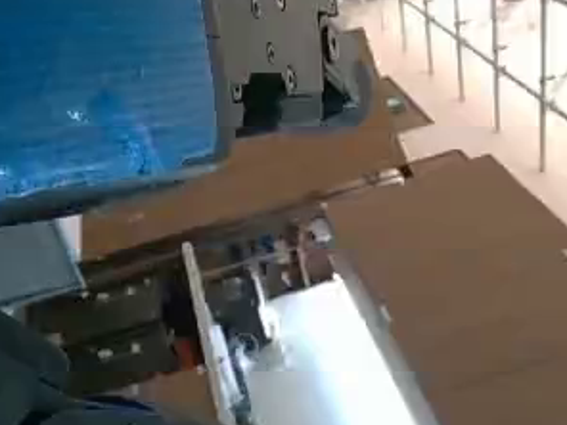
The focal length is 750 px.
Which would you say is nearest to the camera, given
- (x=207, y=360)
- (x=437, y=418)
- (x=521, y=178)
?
(x=437, y=418)

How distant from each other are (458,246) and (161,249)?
1.571 meters

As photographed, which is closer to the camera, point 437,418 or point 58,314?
point 437,418

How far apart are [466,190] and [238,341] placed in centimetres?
125.0

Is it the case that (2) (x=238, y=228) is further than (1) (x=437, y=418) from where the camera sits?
Yes

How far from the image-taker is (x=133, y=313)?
3.464 m

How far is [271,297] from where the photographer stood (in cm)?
377.6

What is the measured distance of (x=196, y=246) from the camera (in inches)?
155.84

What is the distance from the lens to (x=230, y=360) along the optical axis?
3.409 metres

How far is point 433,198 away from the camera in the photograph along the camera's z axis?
3.477 m

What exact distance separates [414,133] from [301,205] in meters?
0.887

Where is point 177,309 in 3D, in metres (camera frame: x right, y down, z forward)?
(-0.506, 0.460, 3.527)

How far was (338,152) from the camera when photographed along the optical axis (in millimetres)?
4108

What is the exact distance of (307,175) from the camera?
401.4 centimetres

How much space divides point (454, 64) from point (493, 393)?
264.3cm

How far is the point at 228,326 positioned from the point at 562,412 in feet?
5.511

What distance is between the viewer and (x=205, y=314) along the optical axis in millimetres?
3388

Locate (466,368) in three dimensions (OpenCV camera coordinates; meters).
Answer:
(0.628, 0.538, 2.581)

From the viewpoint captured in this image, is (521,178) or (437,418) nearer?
(437,418)

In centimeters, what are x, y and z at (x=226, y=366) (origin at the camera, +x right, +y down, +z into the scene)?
(-25.5, 69.5, 332.9)

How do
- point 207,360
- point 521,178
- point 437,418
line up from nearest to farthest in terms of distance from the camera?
point 437,418, point 207,360, point 521,178

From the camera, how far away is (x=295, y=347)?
3463 millimetres

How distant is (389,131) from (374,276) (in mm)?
1266
